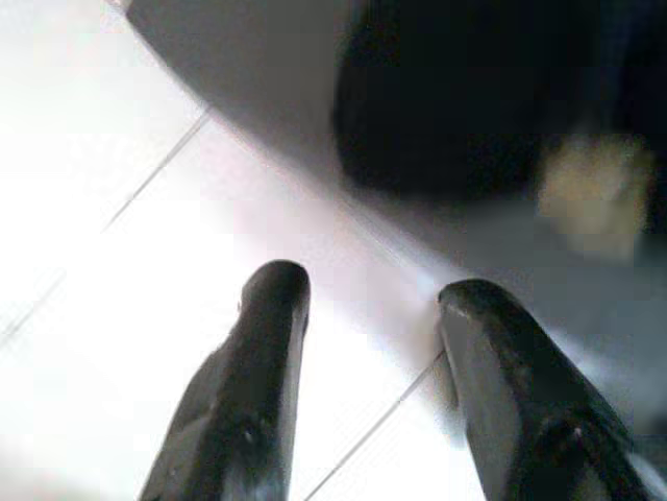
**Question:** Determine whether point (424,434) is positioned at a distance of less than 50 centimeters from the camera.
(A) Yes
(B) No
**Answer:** B

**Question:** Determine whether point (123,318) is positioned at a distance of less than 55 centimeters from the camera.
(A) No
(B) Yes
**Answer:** A

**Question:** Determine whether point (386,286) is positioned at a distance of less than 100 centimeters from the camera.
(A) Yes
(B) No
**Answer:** A

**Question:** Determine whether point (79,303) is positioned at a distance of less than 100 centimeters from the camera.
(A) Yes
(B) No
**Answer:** A

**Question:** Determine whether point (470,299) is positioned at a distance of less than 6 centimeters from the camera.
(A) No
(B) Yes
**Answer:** A

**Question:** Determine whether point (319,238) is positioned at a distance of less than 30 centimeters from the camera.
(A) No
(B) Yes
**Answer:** A

